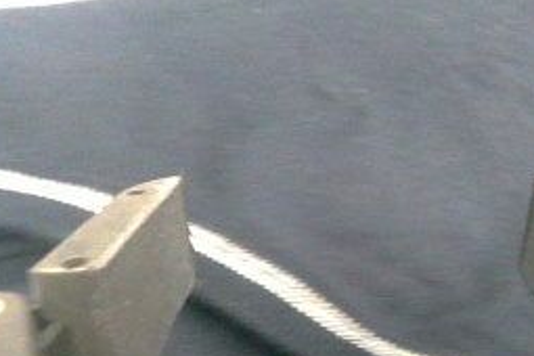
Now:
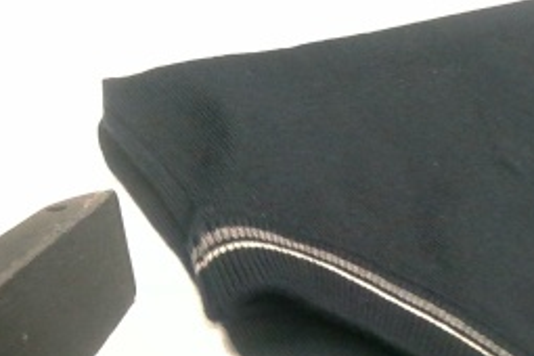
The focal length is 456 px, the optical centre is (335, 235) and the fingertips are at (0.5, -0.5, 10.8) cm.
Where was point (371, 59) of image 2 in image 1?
[185, 4]
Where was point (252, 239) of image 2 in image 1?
out of view
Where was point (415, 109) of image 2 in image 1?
[228, 48]
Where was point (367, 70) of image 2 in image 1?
[178, 14]
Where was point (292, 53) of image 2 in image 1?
[89, 4]
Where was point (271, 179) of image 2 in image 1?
[31, 124]
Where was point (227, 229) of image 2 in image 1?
out of view
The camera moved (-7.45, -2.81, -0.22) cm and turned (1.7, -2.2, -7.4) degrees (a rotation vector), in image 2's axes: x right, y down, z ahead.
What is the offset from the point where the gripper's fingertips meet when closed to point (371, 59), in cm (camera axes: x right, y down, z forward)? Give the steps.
In image 1: (185, 4)
Lens distortion: small
Without the rotation = (185, 4) rotated by (-1.7, 2.2, 7.4) degrees = (235, 7)
Parallax in x = 235 − 371 = -136 px
Pixels from centre = 235 − 335 = -100 px
Depth = (focal length × move right − pixels from centre × move ahead) / parallax = (456 × (-7.45) − (-100) × (-0.22)) / (-136) = (-3397.2 − 22) / (-136) = -3419.2 / (-136) = 25.1 cm
Right of the camera = (x − centre x) × depth / focal length = (371 − 335) × 25.1 / 456 = 2.0 cm
Down from the camera = (y − centre y) × depth / focal length = (59 − 235) × 25.1 / 456 = -9.7 cm
Offset = (right, down, depth) − fingertips = (2.0, -9.7, 25.1) − (0.5, -0.5, 10.8) = (1.5, -9.2, 14.3) cm
Would the fingertips close on that exact spot? no
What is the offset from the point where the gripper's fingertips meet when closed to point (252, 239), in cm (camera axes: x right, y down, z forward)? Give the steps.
In image 1: out of view, so can't triangulate
Estimated depth ≈ 15.0 cm
Right of the camera = (x − centre x) × depth / focal length = (252 − 335) × 15.0 / 456 = -2.7 cm
Down from the camera = (y − centre y) × depth / focal length = (239 − 235) × 15.0 / 456 = 0.1 cm
Offset = (right, down, depth) − fingertips = (-2.7, 0.1, 15.0) − (0.5, -0.5, 10.8) = (-3.2, 0.6, 4.2) cm
Would the fingertips close on that exact spot? no
